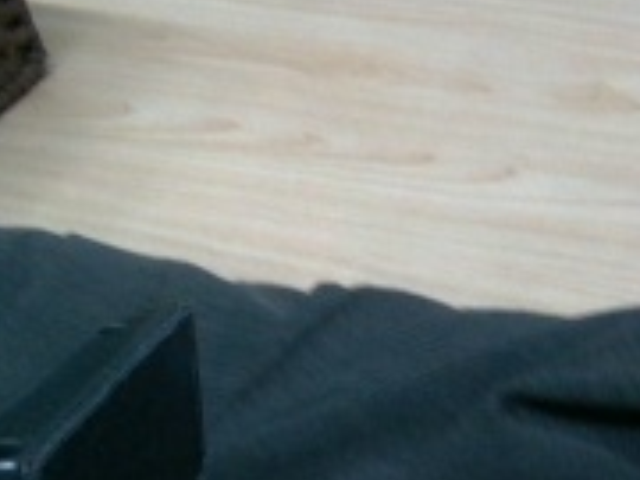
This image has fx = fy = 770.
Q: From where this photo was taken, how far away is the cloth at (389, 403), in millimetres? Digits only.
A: 168
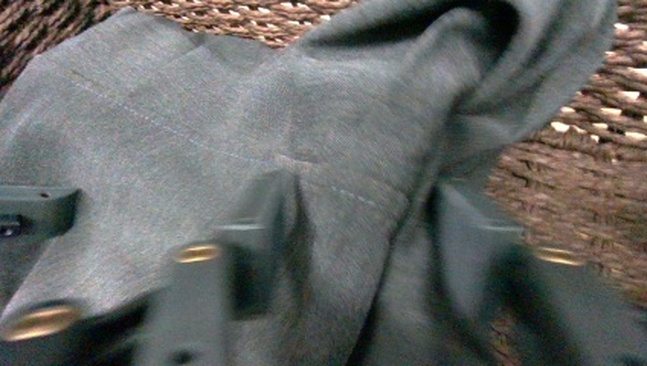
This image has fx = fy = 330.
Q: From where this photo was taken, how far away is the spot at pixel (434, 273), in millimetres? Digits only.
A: 93
